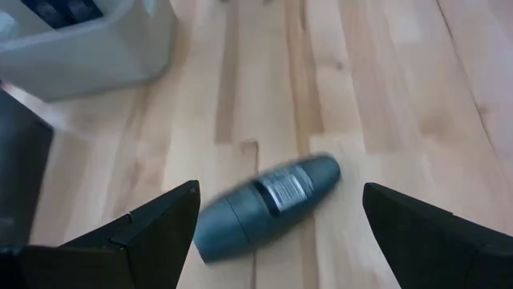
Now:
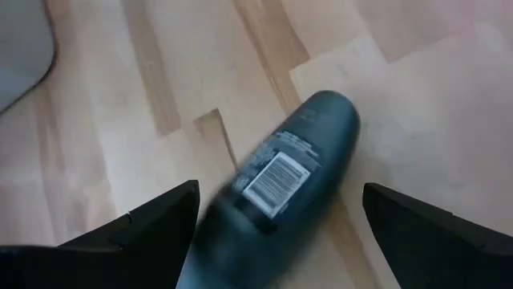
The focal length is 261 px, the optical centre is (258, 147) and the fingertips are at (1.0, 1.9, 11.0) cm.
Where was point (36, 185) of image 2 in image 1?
[113, 142]
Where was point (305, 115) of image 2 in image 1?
[310, 163]
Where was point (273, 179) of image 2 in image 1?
[284, 187]
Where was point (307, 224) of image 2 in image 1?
[293, 222]
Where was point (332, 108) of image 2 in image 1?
[326, 165]
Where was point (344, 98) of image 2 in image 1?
[335, 162]
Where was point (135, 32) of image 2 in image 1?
[224, 75]
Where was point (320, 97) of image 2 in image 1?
[321, 158]
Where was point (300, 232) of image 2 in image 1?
[289, 225]
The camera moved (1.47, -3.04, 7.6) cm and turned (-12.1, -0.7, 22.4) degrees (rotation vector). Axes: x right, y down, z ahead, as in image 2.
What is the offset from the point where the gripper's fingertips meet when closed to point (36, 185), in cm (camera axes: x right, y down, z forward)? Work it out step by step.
Match in image 1: (113, 142)
Lens distortion: small
Corrected for the turn = (113, 142) rotated by (12.1, 0.7, -22.4) degrees = (115, 143)
Parallax in x = 115 - 36 = 79 px
Pixels from centre = 115 - 258 = -143 px
Depth = (focal length * move right - pixels from centre * move ahead) / parallax = (261 * 1.47 - (-143) * 7.6) / 79 = (383.67 - (-1086.8)) / 79 = 1470.47 / 79 = 18.6 cm
Right of the camera ≈ -16.1 cm
Down from the camera ≈ 2.8 cm
From the fingertips = (right, down, depth) - fingertips = (-16.1, 2.8, 18.6) - (1.0, 1.9, 11.0) = (-17.1, 0.9, 7.6) cm
Between the fingers? no
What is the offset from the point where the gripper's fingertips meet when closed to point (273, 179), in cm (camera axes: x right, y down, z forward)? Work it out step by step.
Match in image 1: (284, 187)
Lens distortion: small
Corrected for the turn = (284, 187) rotated by (12.1, 0.7, -22.4) degrees = (290, 119)
Parallax in y = 119 - 179 = -60 px
Pixels from centre = 119 - 147 = -28 px
Depth = (focal length * move down - pixels from centre * move ahead) / parallax = (261 * (-3.04) - (-28) * 7.6) / (-60) = (-793.44 - (-212.8)) / (-60) = -580.64 / (-60) = 9.7 cm
Right of the camera = (x - centre x) * depth / focal length = (273 - 258) * 9.7 / 261 = 0.6 cm
Down from the camera = (y - centre y) * depth / focal length = (179 - 147) * 9.7 / 261 = 1.2 cm
From the fingertips = (right, down, depth) - fingertips = (0.6, 1.2, 9.7) - (1.0, 1.9, 11.0) = (-0.4, -0.7, -1.3) cm
Between the fingers? maybe
